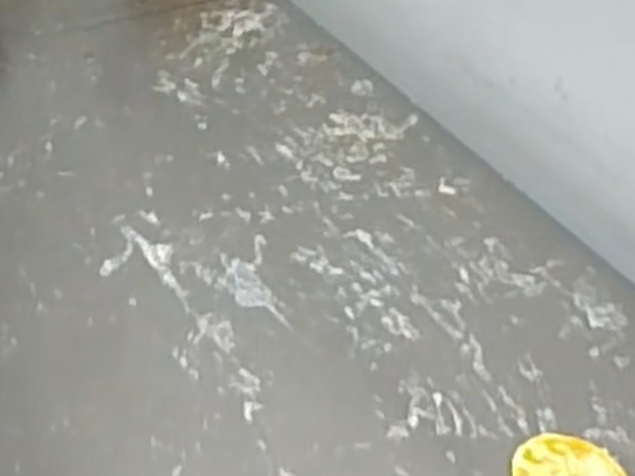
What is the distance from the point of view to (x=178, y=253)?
796 millimetres

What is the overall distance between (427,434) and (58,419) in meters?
0.27

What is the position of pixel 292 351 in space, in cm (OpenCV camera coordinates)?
(-2.4, 8.7, 75.2)

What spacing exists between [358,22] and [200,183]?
35.1cm

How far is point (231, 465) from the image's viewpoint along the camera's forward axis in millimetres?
666

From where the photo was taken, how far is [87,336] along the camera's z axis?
71.1cm

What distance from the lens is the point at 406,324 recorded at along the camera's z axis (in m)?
0.80

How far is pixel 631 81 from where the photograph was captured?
0.88 meters

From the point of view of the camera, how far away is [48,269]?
745mm

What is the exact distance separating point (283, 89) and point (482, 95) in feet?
0.66

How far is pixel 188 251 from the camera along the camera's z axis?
801 millimetres

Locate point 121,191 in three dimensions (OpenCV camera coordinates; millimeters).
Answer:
(-179, -41, 830)

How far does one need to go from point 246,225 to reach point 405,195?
16.7cm

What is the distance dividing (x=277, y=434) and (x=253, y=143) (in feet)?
1.08

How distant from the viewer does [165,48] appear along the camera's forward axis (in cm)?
100.0

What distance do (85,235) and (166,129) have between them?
17.0cm

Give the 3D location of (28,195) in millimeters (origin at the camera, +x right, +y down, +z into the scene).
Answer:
(-258, -36, 796)

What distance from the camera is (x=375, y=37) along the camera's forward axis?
1.09 metres
